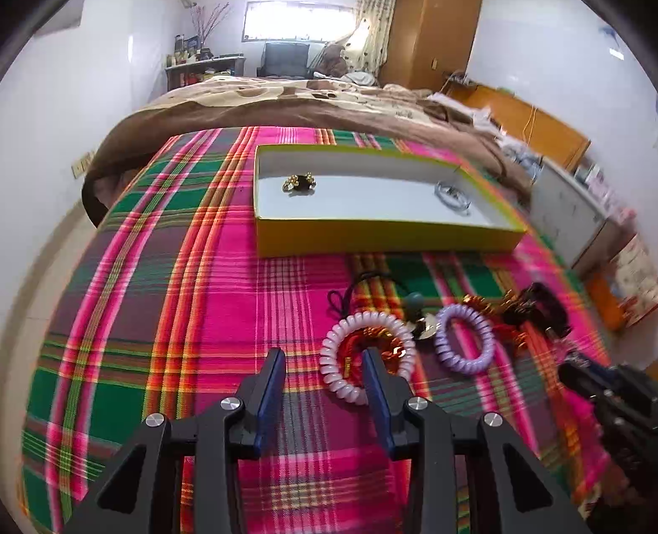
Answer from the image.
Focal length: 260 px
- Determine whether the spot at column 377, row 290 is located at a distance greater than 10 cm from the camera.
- yes
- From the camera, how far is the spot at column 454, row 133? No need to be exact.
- approx. 89 cm
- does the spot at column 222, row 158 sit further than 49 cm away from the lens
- no
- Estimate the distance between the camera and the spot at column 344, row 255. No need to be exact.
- approx. 20 cm
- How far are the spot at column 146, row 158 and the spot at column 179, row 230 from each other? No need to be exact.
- approx. 63 cm
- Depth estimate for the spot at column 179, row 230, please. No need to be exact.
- approx. 19 cm
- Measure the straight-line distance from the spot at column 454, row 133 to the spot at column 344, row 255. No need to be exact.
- approx. 103 cm
